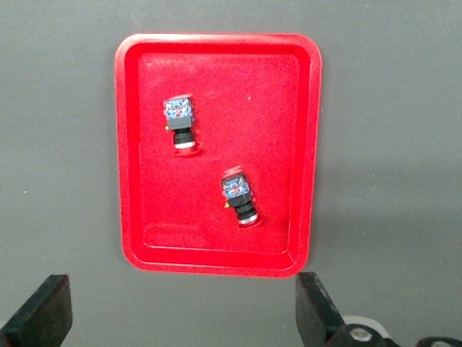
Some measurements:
Query: The gripper must shift which way to line up with the red tray at [137, 160], left or right?
Result: left
Query: What's the depth to the red tray at [137, 160] (meters)? Just the number.
Result: 0.553
Query: How far is the red tray at [137, 160] displaced vertically from the end effector's aim, in the end effector frame (meters)?
Result: 0.018 up
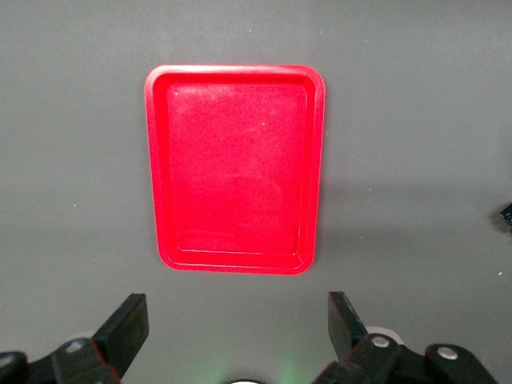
Query: The gripper must shift which way to line up with the red tray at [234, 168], left or right?
Result: left
Query: What's the depth to the red tray (meters)? Just the number.
Result: 0.508
Query: How far is the red tray displaced vertically from the end effector's aim, in the end effector frame (meters)?
Result: 0.076 up
